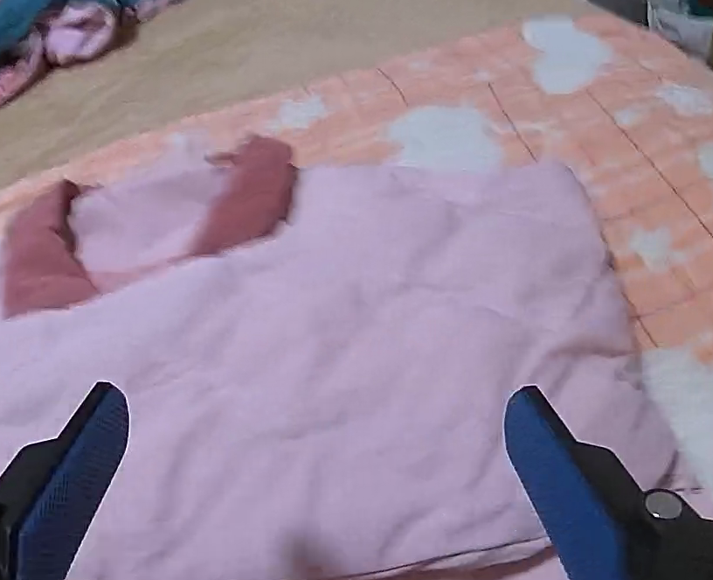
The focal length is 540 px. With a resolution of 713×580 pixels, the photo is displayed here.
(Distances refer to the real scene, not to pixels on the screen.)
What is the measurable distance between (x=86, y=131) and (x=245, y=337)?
1.702 feet

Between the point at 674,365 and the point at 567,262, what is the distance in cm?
8.3

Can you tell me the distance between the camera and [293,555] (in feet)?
0.52

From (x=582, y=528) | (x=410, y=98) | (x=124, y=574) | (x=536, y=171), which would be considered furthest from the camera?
(x=410, y=98)

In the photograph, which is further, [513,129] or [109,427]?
[513,129]

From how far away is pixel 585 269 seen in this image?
0.715ft

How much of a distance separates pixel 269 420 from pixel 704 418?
0.19 metres

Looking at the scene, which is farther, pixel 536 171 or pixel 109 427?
pixel 536 171

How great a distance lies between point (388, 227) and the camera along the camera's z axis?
0.838ft

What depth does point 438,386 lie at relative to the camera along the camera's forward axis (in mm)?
192

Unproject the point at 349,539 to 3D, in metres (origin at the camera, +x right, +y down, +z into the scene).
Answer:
(-0.001, 0.082, 0.164)

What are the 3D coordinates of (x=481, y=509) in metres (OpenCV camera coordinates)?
(0.041, 0.072, 0.163)

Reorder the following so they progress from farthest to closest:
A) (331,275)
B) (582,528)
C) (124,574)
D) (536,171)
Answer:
(536,171) → (331,275) → (124,574) → (582,528)

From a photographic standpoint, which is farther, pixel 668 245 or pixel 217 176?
pixel 217 176

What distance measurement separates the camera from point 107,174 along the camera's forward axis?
48.3 centimetres

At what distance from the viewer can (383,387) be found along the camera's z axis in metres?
0.20

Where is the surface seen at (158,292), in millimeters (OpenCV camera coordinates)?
(-98, 2, 254)

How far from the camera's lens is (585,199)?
25.9 centimetres

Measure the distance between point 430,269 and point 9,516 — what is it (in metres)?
0.19

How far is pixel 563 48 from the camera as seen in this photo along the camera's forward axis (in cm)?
47.8

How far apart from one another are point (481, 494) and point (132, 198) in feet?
1.07

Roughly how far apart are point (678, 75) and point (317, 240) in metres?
0.40

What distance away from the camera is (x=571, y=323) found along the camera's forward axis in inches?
7.82
